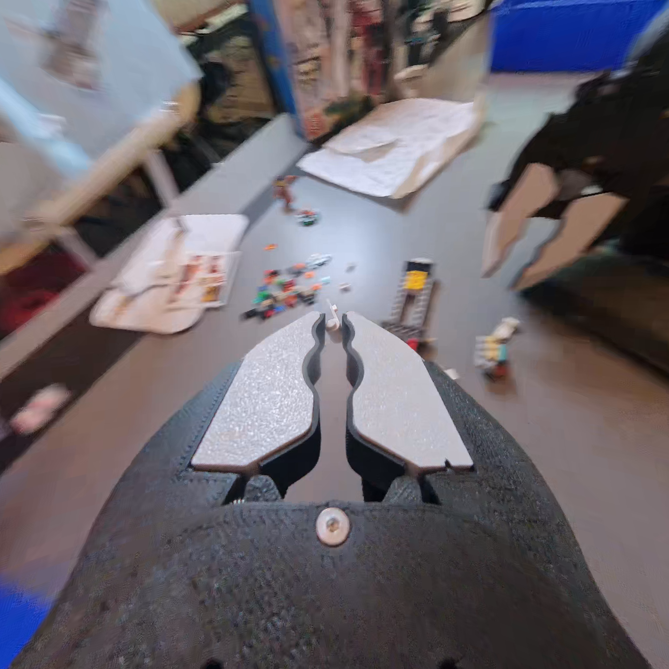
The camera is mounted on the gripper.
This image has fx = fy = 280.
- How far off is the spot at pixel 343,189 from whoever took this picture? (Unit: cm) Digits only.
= 44.7
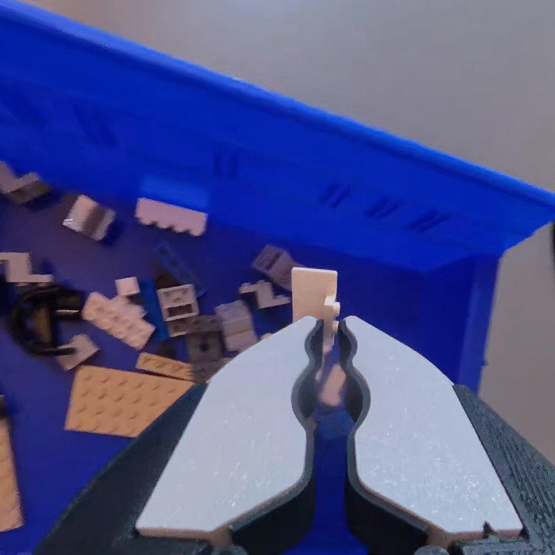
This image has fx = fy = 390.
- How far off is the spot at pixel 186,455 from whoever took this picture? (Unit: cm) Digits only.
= 7.4
